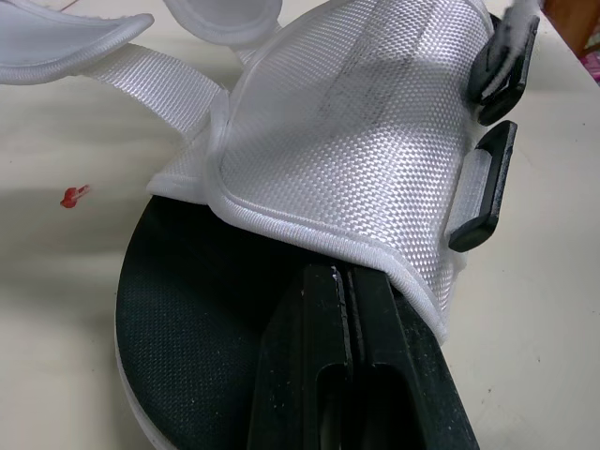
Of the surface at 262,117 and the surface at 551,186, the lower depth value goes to the surface at 262,117.
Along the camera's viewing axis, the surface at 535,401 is ninety-seven millimetres out.
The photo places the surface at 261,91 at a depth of one hundred fifteen millimetres.
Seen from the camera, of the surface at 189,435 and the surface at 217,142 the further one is the surface at 217,142.
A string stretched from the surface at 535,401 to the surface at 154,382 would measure ninety-nine millimetres.
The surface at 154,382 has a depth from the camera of eighty-eight millimetres.
